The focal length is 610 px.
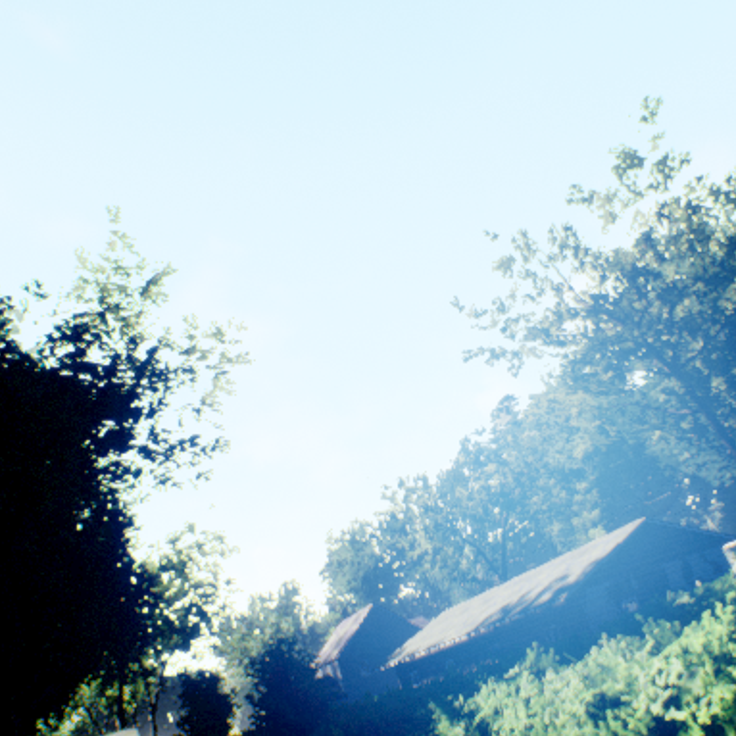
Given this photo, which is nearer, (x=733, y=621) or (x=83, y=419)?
(x=733, y=621)

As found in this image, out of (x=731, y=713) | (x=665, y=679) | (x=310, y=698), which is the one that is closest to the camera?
(x=731, y=713)

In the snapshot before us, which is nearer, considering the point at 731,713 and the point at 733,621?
the point at 731,713

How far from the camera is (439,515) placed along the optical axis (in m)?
57.3

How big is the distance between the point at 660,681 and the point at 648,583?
920 inches

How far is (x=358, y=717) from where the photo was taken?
1327 centimetres

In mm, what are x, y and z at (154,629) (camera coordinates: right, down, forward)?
(-19917, 25542, 61358)

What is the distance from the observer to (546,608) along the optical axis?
85.6 ft

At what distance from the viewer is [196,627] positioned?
66422 millimetres

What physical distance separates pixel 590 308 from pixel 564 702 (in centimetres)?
2963

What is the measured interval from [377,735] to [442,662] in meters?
25.1

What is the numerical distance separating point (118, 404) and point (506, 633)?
20.3 m

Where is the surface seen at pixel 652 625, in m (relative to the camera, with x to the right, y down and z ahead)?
(3.66, 3.33, 7.21)

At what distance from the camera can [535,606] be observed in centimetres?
2495

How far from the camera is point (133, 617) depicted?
48.3 metres

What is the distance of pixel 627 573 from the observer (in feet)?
84.3

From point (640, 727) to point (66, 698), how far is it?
2280 inches

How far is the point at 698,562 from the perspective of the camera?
2751cm

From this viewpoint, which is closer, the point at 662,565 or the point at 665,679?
the point at 665,679

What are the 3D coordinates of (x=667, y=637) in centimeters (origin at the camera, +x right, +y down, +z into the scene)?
(397, 358, 739)

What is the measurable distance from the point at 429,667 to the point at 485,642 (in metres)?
6.98

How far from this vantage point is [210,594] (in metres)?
63.7

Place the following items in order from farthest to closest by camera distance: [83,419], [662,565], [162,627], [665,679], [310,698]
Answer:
1. [162,627]
2. [662,565]
3. [83,419]
4. [310,698]
5. [665,679]
